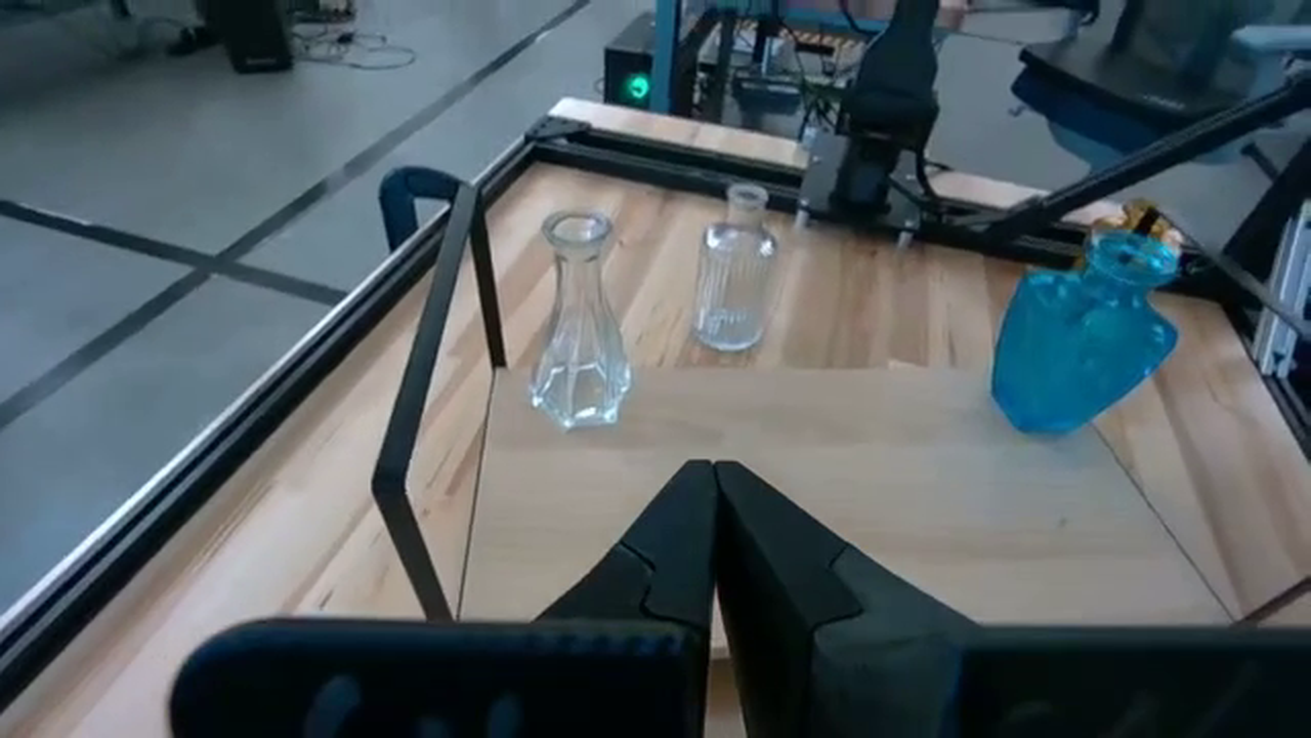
What would you say the width of the blue vase is?
A: 1.3 inches
B: 2.1 inches
C: 3.4 inches
D: 0.8 inches
Answer: C
Could you tell me how long the blue vase is in the real world?
A: 5.2 inches
B: 2.9 inches
Answer: A
